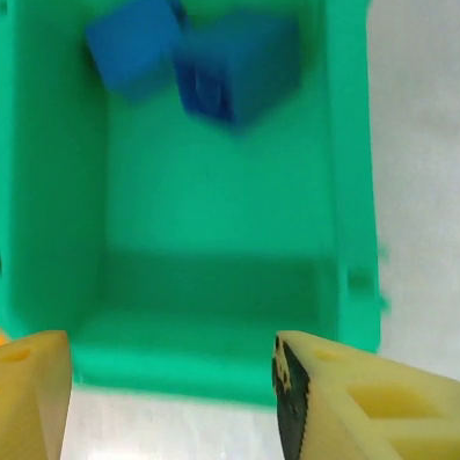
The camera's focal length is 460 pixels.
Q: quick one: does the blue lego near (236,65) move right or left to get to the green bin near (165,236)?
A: left
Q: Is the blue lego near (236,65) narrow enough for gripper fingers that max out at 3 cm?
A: No
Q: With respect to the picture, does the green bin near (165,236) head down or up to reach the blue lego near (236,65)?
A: up
